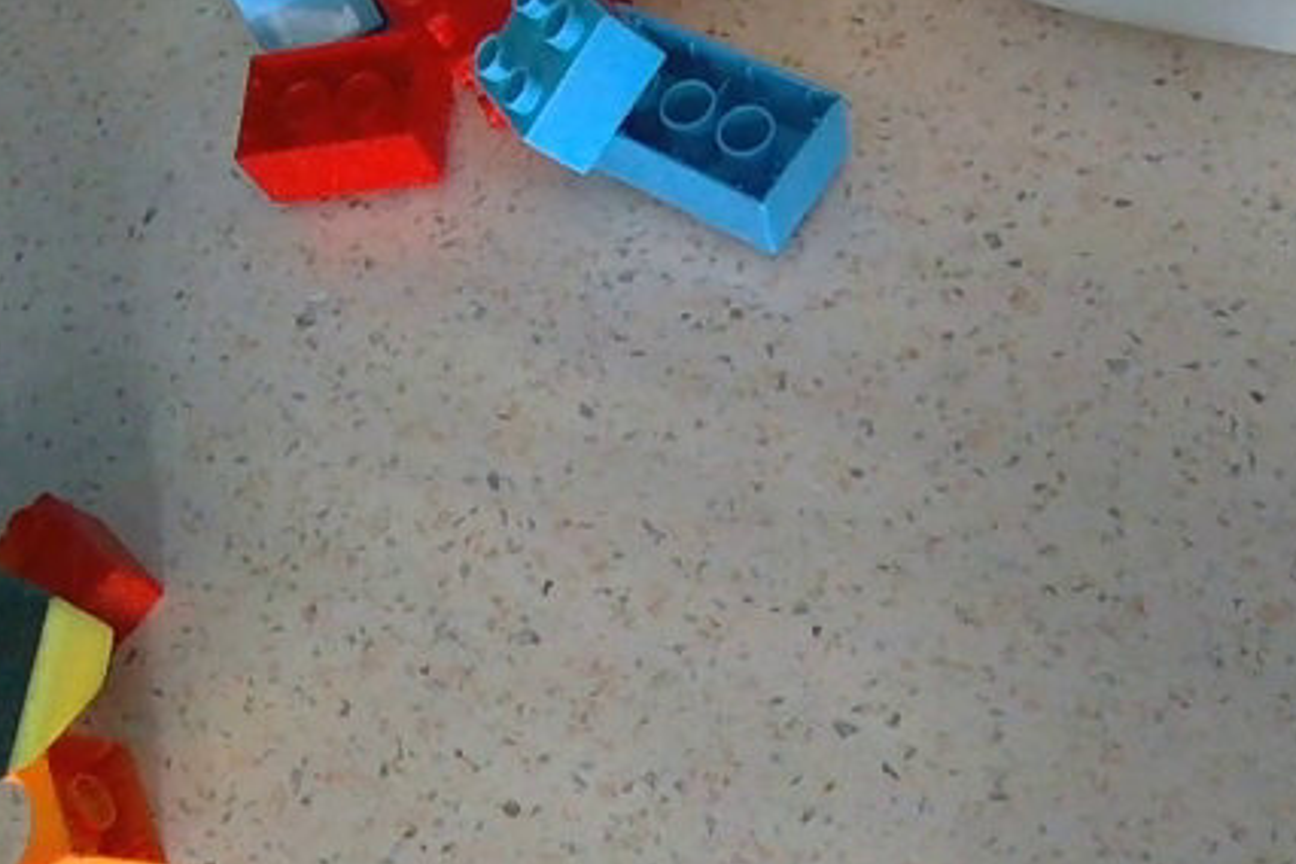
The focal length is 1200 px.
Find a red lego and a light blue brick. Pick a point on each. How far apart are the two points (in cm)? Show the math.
Red lego: at (342, 114), depth ≈ 28.9 cm
Light blue brick: at (734, 141), depth ≈ 26.6 cm
Gap in the image plane ≈ 9.5 cm
Depth gap = 28.9 - 26.6 = 2.3 cm
Distance = √(gap in the image plane² + depth gap²) = √(9.5² + 2.3²) = 9.8 cm
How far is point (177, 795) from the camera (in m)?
0.267
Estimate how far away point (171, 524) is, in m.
0.290
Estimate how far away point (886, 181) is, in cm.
27.4
